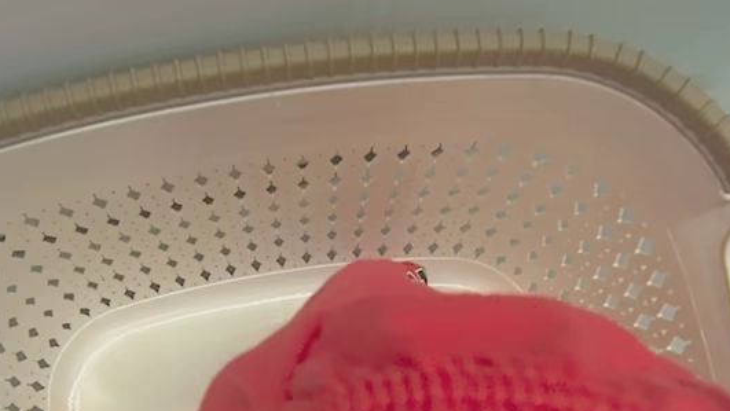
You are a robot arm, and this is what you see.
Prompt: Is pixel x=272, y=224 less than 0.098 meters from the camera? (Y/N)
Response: N.

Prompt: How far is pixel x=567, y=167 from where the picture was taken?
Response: 0.208 meters.

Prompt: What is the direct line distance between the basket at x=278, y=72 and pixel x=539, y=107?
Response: 0.071 meters.

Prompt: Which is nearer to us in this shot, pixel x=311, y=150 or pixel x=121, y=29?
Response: Pixel x=121, y=29.

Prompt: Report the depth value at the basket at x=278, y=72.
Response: 0.176 meters.

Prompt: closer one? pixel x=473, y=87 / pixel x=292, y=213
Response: Pixel x=473, y=87.

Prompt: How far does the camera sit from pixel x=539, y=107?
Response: 0.193 meters.

